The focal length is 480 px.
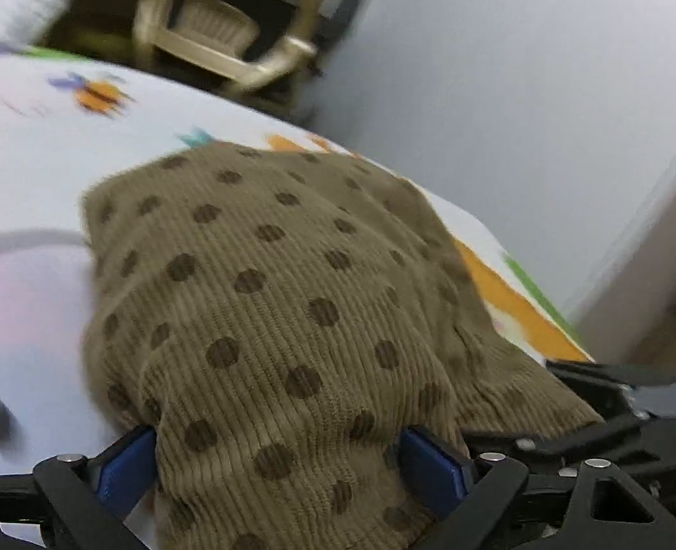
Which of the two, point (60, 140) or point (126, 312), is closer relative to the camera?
point (126, 312)

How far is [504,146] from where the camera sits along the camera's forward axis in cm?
97.4

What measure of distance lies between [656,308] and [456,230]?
894 mm

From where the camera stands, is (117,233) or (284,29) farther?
(284,29)

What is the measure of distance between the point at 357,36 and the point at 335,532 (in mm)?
1557

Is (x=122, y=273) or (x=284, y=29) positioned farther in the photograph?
(x=284, y=29)

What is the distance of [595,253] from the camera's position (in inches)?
31.18

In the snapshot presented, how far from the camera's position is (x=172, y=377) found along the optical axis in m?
0.12

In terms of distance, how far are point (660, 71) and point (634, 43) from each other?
0.08m

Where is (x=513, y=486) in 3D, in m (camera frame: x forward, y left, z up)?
(0.083, -0.035, -0.039)

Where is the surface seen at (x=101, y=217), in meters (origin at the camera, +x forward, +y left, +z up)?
(0.165, 0.087, 0.023)

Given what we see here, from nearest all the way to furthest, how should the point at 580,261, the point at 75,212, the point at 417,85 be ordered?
1. the point at 75,212
2. the point at 580,261
3. the point at 417,85

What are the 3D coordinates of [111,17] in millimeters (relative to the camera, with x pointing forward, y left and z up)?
(1205, 650, 799)

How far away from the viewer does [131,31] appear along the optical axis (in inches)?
49.12

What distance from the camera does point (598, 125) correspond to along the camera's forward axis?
793 millimetres

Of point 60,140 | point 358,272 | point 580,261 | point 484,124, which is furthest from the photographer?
point 484,124

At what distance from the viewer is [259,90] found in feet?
3.67

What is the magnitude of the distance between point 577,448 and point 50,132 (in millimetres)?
327

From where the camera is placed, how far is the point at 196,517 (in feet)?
0.35

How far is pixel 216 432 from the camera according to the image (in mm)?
113

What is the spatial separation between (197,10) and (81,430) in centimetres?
117.2

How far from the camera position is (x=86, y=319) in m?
0.18

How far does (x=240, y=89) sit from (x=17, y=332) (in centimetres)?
101.2
